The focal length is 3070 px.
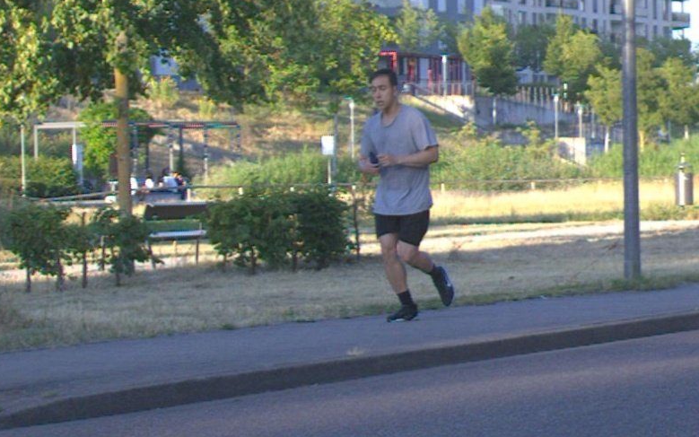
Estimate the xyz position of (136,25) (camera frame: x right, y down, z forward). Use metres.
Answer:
(-2.11, -1.91, 30.57)

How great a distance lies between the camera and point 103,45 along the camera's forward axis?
106 ft

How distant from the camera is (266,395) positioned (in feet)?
54.9

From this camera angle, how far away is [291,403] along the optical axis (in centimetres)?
1651

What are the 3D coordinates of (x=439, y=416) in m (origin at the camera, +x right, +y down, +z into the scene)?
(0.46, 1.01, 15.85)

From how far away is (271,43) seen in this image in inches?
1277

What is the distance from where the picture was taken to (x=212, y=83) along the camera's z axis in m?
32.4

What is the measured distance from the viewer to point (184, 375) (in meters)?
17.0

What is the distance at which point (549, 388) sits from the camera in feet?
57.1

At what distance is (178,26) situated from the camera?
105ft

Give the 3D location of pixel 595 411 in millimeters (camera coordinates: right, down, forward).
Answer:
(1287, 1003, 16060)

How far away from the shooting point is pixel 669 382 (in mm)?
17815

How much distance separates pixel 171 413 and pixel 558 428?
208cm
